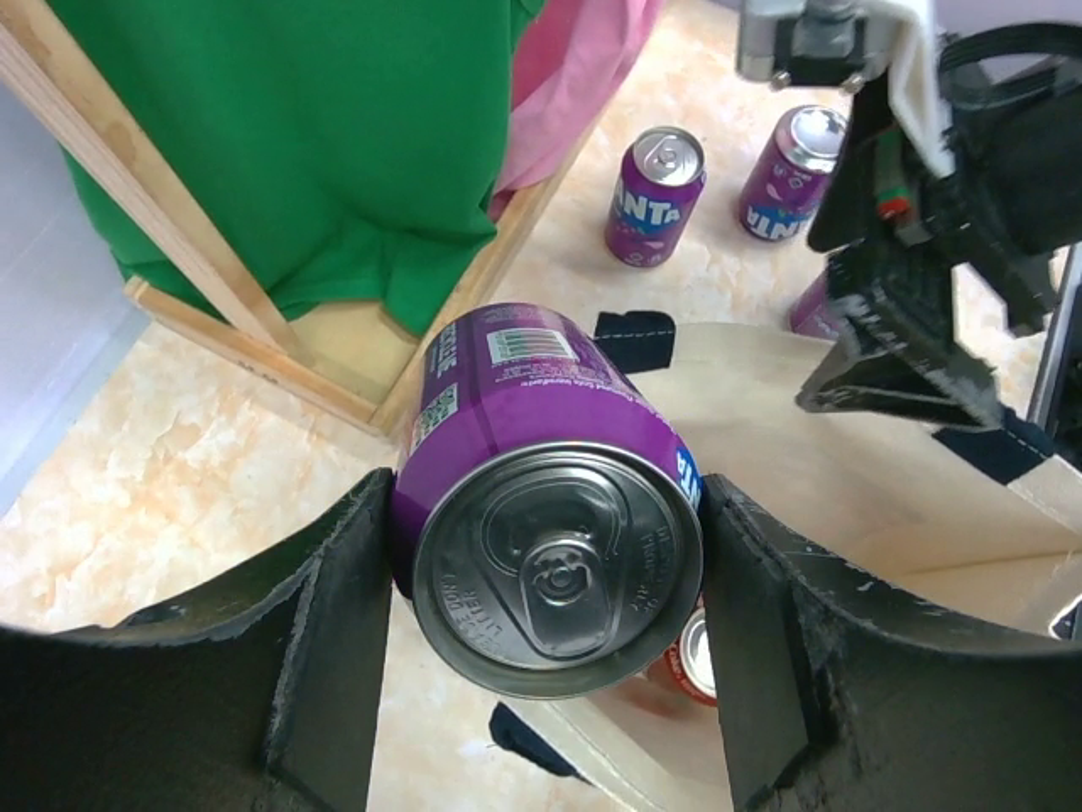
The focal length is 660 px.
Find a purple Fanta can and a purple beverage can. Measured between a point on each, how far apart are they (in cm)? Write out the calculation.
Purple Fanta can: at (783, 193), depth ≈ 53.1 cm
Purple beverage can: at (663, 168), depth ≈ 48.4 cm
Gap in the image plane ≈ 10.6 cm
Depth gap = 53.1 - 48.4 = 4.7 cm
Straight-line distance = √(gap in the image plane² + depth gap²) = √(10.6² + 4.7²) = 11.6 cm
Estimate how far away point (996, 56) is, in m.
0.21
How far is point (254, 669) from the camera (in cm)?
7.0
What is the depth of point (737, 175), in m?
0.62
